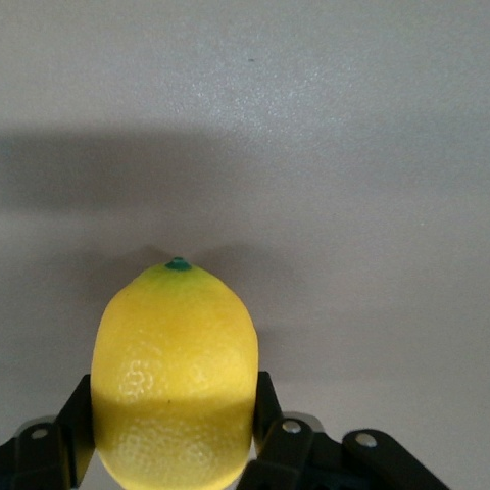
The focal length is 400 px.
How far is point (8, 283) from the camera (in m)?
0.167
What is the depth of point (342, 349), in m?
0.186
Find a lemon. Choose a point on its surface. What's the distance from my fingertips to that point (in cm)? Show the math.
Where the fingertips would meet: at (175, 390), depth ≈ 16.4 cm
Lemon: at (175, 368), depth ≈ 12.6 cm
Ahead = object depth - fingertip depth = 12.6 - 16.4 = -3.8 cm
Right of the fingertips ≈ 0.2 cm
Down from the fingertips ≈ -2.1 cm
Distance = √(ahead² + right² + down²) = √((-3.8)² + 0.2² + (-2.1)²) = 4.3 cm
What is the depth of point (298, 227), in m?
0.168
